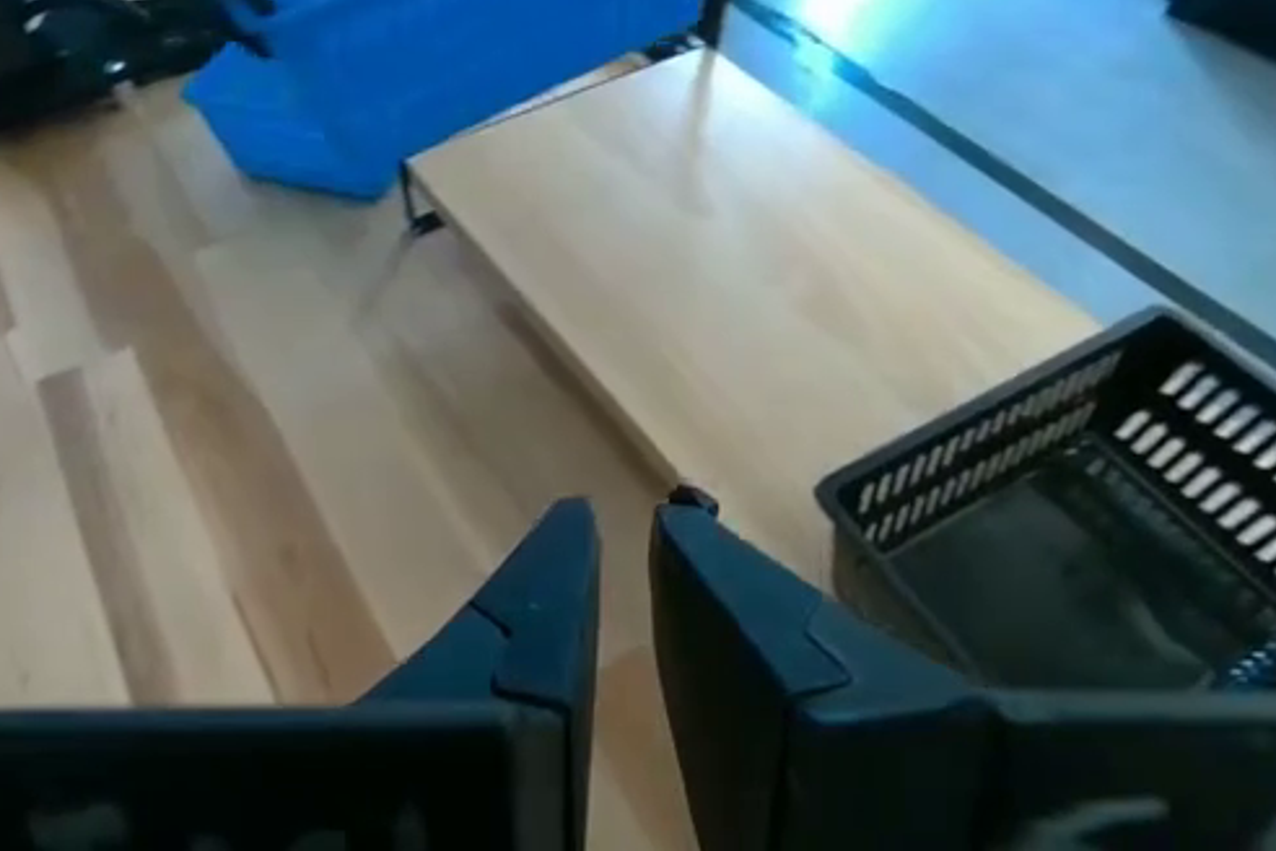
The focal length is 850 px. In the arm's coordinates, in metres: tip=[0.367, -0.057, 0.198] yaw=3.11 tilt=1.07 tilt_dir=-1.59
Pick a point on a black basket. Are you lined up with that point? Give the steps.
Black basket: at (1103, 527)
Spot straight below the gripper: below the picture
Error right in the picture: about 0.183 m
Error up in the picture: about 0.099 m
Picture right, in the arm's axes = (cos(yaw), sin(yaw)) = (cos(3.11), sin(3.11)) = (-1.000, 0.032)
Picture up, in the arm's axes = (-sin(yaw), cos(yaw)) = (-0.032, -1.000)
Move = error right * picture right + error up * picture up = 0.183 * (-1.000, 0.032) + 0.099 * (-0.032, -1.000) = (-0.186, -0.093) m
Target = tip + move = (0.367, -0.057) + (-0.186, -0.093) = (0.181, -0.150) m
Distance to move = sqrt((-0.186)^2 + (-0.093)^2) = 0.208 m
Lined up (within 0.02 m)? 0.208 >= 0.02, so no
